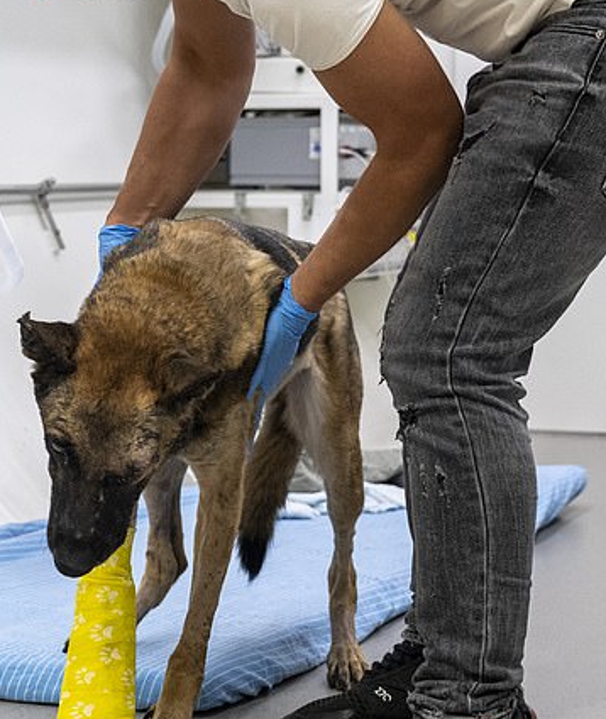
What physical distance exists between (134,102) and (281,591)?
6.08 ft

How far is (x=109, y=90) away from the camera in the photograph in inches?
171

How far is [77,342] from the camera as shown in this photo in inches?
84.7

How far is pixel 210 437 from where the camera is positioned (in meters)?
2.29

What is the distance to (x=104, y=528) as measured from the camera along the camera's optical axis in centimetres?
212

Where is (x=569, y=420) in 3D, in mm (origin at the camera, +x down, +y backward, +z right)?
(217, -5585, 952)

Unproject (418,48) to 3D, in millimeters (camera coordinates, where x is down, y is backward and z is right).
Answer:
(-368, -1834, 137)

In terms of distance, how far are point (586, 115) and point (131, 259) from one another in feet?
2.45

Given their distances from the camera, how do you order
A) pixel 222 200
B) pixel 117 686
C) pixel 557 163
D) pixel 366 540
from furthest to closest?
pixel 222 200, pixel 366 540, pixel 117 686, pixel 557 163

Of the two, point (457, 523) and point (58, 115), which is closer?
point (457, 523)

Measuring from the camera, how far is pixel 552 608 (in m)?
3.20

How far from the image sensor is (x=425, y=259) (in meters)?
1.98

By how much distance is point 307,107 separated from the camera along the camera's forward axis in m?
4.64

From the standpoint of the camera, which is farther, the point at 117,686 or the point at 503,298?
the point at 117,686

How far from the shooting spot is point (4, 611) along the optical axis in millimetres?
2939

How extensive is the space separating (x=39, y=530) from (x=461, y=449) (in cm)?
183

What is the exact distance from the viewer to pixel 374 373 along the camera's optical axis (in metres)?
5.27

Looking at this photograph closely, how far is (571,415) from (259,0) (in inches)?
158

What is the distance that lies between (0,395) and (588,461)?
79.5 inches

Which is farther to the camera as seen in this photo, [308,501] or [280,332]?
[308,501]

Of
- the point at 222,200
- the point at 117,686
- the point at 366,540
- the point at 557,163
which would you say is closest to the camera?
the point at 557,163

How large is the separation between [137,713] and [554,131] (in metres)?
1.19

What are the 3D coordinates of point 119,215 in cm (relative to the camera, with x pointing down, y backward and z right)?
(-24, -255, -30)
